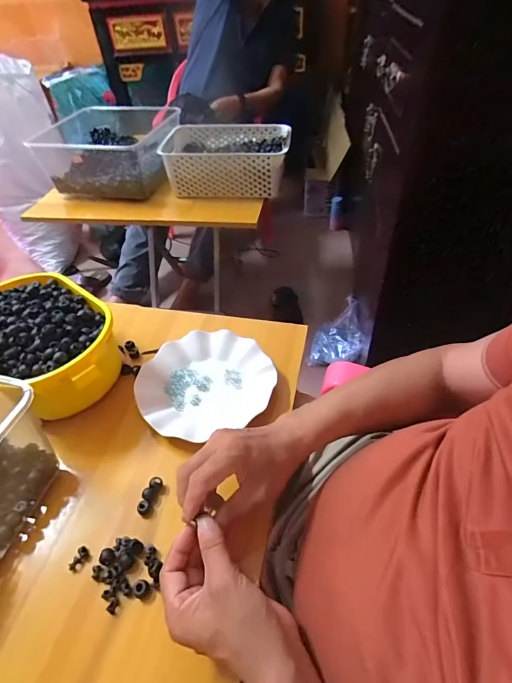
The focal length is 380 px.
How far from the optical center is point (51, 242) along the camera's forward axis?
1630 mm

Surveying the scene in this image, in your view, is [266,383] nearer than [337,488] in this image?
No

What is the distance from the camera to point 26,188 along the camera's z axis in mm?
1547

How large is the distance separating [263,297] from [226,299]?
16.1 cm

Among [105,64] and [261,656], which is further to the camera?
[105,64]

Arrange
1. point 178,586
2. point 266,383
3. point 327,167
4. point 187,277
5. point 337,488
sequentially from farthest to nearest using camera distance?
1. point 327,167
2. point 187,277
3. point 266,383
4. point 337,488
5. point 178,586

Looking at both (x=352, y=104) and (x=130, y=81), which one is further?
(x=130, y=81)

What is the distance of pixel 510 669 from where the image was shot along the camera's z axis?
20.4cm

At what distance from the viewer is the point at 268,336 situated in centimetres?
64.2

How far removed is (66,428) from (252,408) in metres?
0.253

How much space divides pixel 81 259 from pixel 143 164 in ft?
2.839

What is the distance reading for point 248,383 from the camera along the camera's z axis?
0.532 m

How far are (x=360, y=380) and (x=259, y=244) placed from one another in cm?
139.1

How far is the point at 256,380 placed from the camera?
52.9 centimetres

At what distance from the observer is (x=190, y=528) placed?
1.163ft

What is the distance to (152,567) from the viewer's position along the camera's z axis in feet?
1.250

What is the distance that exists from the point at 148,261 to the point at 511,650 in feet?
4.397

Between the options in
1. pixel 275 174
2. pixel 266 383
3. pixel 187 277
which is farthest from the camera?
pixel 187 277

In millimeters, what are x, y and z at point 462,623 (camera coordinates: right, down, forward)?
(125, 171, 232)

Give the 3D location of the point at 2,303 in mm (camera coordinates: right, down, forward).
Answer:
(-360, -54, 544)

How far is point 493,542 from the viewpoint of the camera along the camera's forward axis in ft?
0.811

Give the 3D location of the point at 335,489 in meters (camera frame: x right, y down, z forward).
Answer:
(0.080, 0.149, 0.387)

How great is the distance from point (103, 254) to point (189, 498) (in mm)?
1618
